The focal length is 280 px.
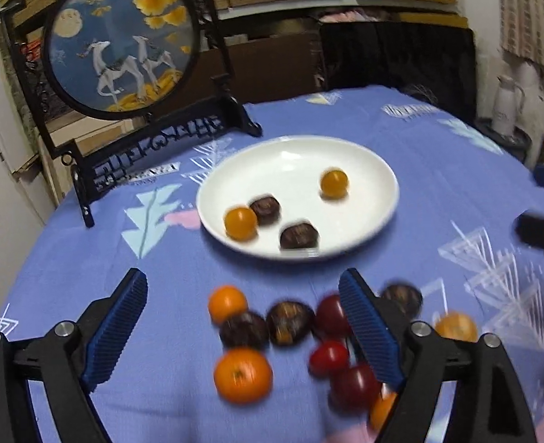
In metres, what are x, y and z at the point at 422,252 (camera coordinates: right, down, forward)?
(0.166, 0.036, 0.273)

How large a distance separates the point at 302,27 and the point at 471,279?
1.29 meters

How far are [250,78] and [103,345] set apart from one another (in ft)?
4.15

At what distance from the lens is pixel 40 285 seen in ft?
0.96

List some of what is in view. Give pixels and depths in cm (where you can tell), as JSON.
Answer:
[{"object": "white thermos", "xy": [509, 104]}, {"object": "round embroidered screen", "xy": [119, 41], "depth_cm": 35.5}, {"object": "white plate", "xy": [359, 155], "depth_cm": 39.0}]

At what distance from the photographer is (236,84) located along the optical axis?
114.0 centimetres

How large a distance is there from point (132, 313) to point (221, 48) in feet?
1.82

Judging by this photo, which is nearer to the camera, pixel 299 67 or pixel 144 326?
pixel 144 326

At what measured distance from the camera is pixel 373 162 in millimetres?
368

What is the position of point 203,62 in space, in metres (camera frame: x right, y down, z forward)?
(-0.291, -0.701, 1.065)

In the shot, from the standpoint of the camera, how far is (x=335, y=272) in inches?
10.89

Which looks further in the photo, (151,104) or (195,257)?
(151,104)

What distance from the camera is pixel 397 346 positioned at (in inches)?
2.75

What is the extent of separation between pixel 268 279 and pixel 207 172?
260mm

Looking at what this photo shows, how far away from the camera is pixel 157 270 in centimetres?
30.8

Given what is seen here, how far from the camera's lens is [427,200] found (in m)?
0.33

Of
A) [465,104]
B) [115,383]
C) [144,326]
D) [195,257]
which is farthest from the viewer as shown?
[465,104]

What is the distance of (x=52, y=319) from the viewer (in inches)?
9.79
